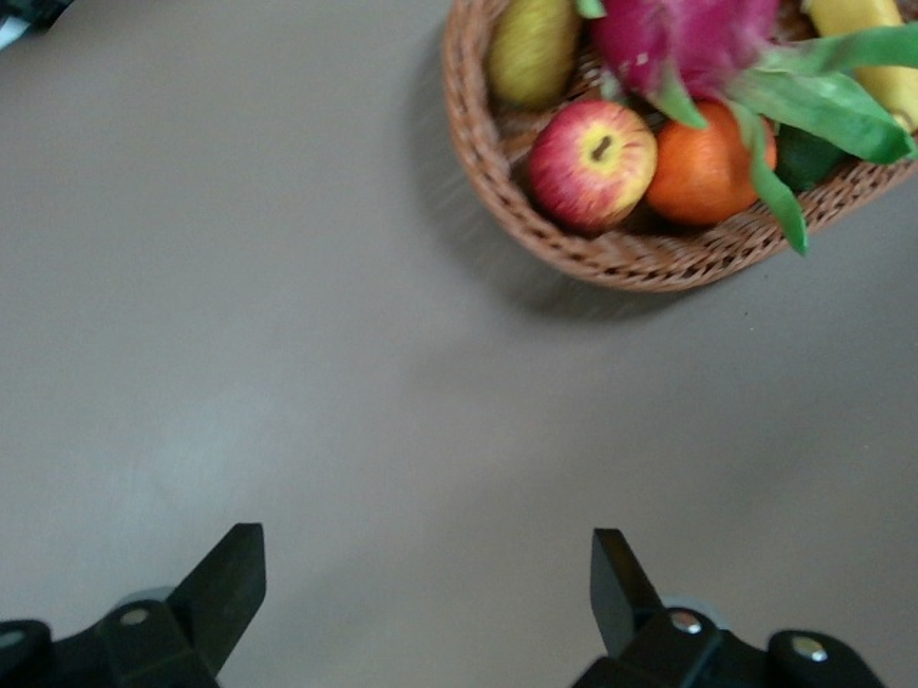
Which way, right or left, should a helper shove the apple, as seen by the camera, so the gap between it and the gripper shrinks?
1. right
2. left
2
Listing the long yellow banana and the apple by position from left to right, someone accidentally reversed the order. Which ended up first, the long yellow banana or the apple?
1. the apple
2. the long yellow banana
2
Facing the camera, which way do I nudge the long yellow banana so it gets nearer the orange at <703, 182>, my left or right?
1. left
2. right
2
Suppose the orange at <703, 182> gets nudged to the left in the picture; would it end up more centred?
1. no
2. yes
2
